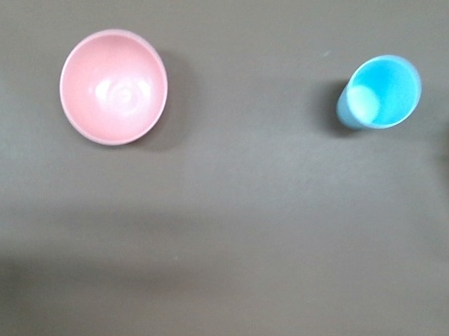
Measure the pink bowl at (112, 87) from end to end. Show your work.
True size ≈ 14.0 cm
Edge pixels: (74, 126), (153, 48)
Size in pixels = √((153 − 74)² + (126 − 48)²) = 111 px
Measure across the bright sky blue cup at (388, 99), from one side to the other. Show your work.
True size ≈ 8.2 cm
Edge pixels: (351, 78), (410, 112)
Size in pixels = √((410 − 351)² + (112 − 78)²) = 68 px
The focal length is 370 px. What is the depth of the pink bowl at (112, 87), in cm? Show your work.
Depth = focal length × true size / size in pixels = 370 × 14.0 / 111 = 46.7 cm
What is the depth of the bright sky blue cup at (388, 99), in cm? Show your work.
Depth = focal length × true size / size in pixels = 370 × 8.2 / 68 = 44.6 cm
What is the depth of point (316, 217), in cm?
50.6
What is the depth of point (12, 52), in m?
0.512
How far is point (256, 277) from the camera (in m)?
0.522
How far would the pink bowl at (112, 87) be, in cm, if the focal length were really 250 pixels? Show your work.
Depth = focal length × true size / size in pixels = 250 × 14.0 / 111 = 31.5 cm
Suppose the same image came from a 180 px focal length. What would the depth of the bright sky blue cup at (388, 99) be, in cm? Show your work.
Depth = focal length × true size / size in pixels = 180 × 8.2 / 68 = 21.7 cm
